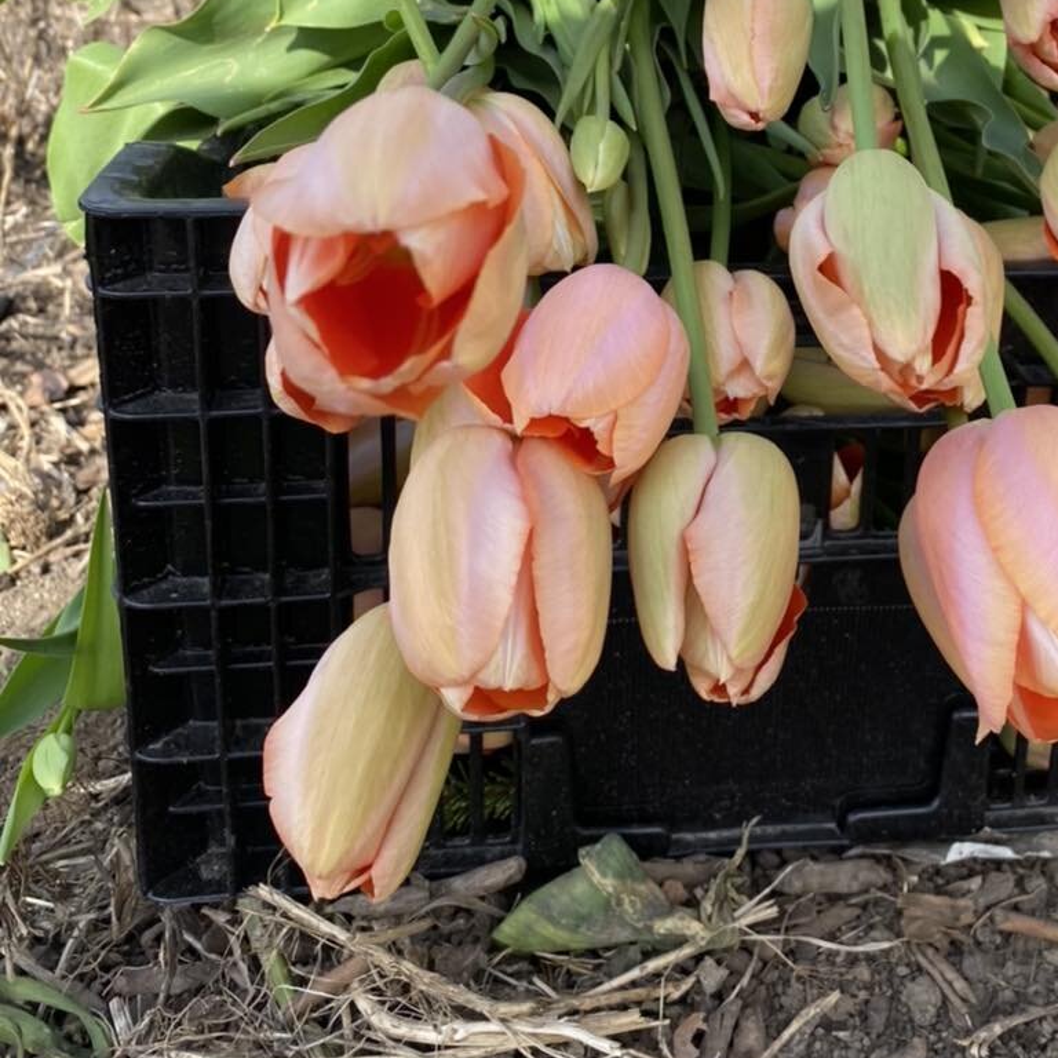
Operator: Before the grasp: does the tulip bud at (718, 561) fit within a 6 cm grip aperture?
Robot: Yes
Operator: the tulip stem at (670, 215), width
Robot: 0.7 cm
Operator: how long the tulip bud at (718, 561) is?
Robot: 7.1 cm
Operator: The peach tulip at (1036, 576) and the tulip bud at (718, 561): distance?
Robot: 8.5 cm
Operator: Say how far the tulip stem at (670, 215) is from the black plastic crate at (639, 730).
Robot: 26.2 cm
